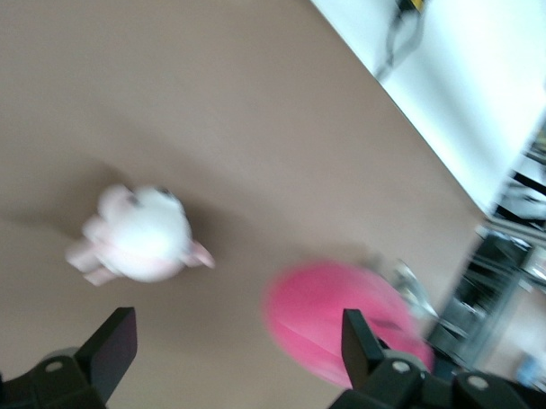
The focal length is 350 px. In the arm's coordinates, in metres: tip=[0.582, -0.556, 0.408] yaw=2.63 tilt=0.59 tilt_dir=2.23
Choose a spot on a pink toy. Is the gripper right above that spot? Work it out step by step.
Pink toy: pixel (307, 298)
Going straight down, the gripper lands at: (102, 170)
Error right in the image ≈ 0.094 m
Error up in the image ≈ -0.054 m
Image right, in the arm's axes = (cos(yaw), sin(yaw)) = (cos(2.63), sin(2.63)) = (-0.872, 0.490)
Image up, in the arm's axes = (-sin(yaw), cos(yaw)) = (-0.490, -0.872)
Move = error right × image right + error up × image up = 0.094 × (-0.872, 0.490) + (-0.054) × (-0.490, -0.872) = (-0.056, 0.093) m
New position = tip + move = (0.582, -0.556) + (-0.056, 0.093) = (0.526, -0.463) m
Distance to move = √((-0.056)² + 0.093²) = 0.109 m
Lined up (within 0.02 m)? 0.109 ≥ 0.02, so no
